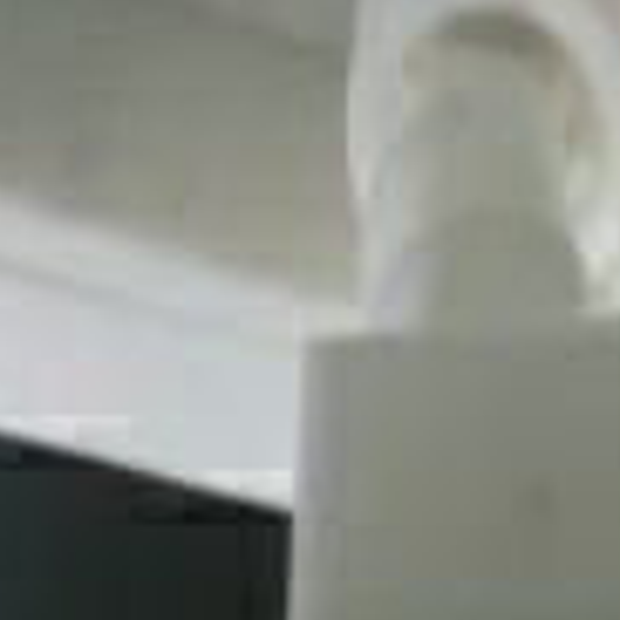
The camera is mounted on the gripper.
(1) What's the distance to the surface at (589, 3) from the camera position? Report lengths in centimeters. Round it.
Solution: 11 centimeters
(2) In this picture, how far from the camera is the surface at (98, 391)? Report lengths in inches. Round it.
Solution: 6 inches
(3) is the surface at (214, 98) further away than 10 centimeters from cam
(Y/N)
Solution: Y
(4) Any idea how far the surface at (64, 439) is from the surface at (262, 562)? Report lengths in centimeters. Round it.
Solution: 7 centimeters
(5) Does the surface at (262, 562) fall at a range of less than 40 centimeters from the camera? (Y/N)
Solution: Y
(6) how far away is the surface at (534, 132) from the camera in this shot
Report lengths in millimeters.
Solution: 104 millimeters
